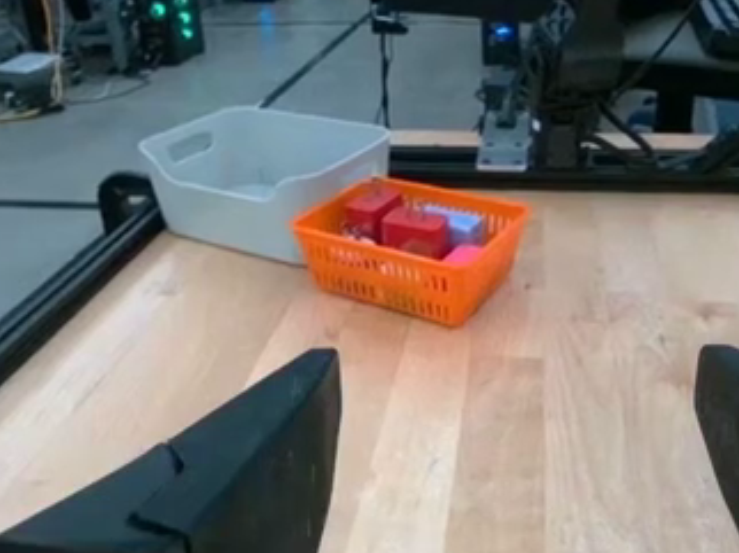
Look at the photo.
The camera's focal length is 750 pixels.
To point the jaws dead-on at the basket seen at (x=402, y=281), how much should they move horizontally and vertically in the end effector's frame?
It's 42 mm left and 148 mm down in the gripper's frame.
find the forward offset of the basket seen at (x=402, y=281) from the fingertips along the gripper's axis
383 mm forward.
